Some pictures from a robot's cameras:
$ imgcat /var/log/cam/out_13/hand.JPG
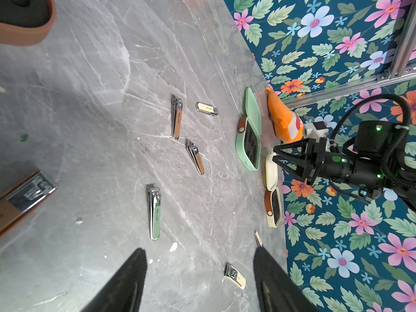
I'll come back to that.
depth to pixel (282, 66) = 66 centimeters
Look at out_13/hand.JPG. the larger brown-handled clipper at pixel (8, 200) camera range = 10 centimeters
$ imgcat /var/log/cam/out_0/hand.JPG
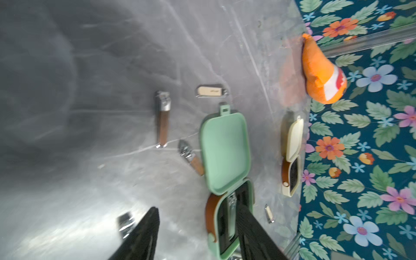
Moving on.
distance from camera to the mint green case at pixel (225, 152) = 24 centimeters
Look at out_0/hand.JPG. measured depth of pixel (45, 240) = 11 centimeters
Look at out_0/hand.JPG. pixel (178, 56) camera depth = 17 centimeters
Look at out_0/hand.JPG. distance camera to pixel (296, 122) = 40 centimeters
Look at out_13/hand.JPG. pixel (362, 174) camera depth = 34 centimeters
